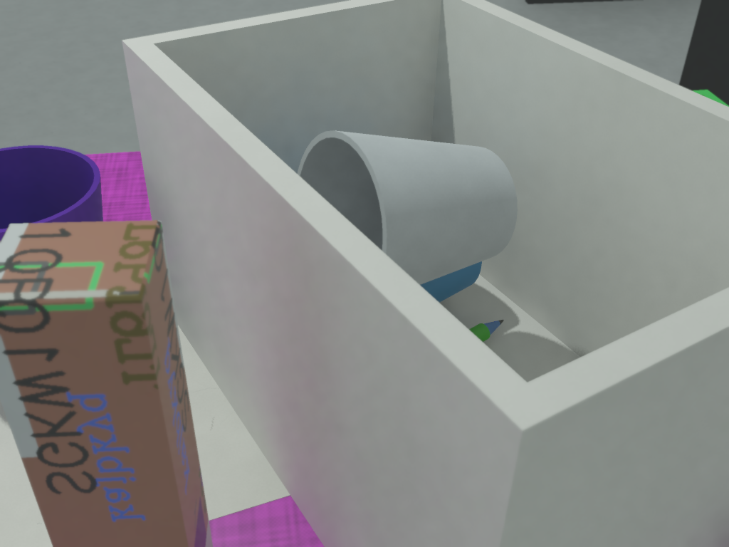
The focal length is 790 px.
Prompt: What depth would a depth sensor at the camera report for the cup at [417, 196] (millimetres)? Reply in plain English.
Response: The cup at [417, 196] is at a depth of 341 millimeters.

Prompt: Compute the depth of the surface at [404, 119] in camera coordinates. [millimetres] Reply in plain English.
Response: In this image, the depth of the surface at [404, 119] is roughly 501 millimeters.

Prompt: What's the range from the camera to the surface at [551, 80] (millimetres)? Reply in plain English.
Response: The surface at [551, 80] is at a depth of 411 millimeters.

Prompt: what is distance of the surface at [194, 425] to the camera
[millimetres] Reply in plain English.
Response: The image puts the surface at [194, 425] at a depth of 415 millimeters.

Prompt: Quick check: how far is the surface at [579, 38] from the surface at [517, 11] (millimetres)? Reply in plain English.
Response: Measured point to point, the surface at [579, 38] and the surface at [517, 11] are 376 millimeters apart.

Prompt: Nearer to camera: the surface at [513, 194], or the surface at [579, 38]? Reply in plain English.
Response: Looking at the surface at [513, 194] and the surface at [579, 38], the camera sits closer to the surface at [513, 194].

